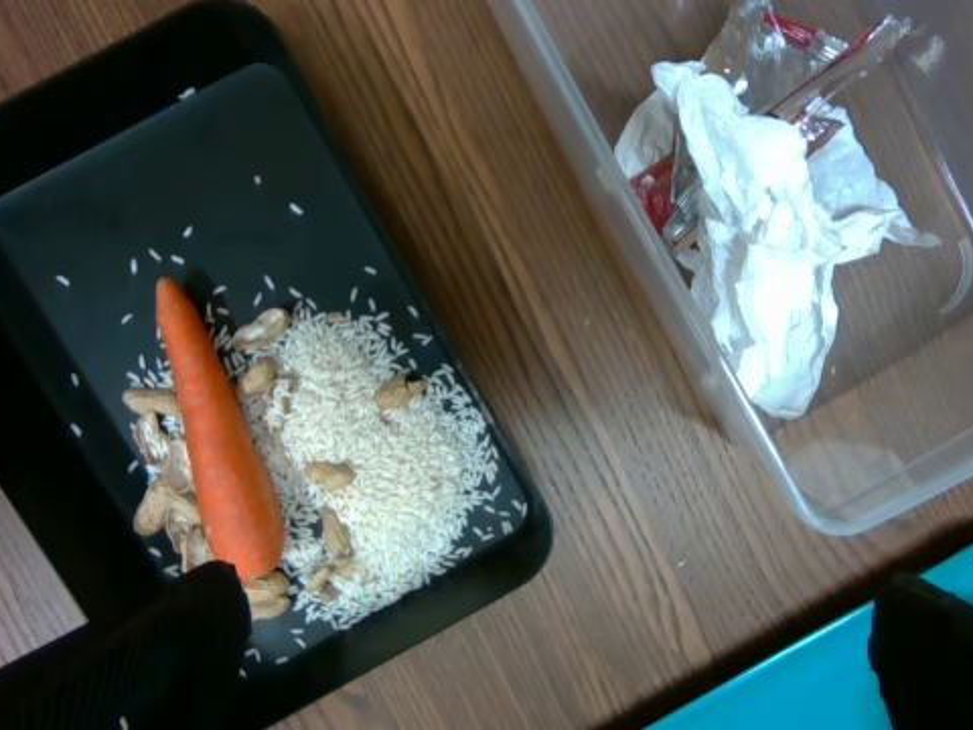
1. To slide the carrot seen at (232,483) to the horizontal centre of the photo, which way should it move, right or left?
right
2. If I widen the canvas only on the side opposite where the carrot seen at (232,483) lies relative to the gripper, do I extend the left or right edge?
right
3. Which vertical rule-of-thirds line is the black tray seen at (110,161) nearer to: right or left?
left
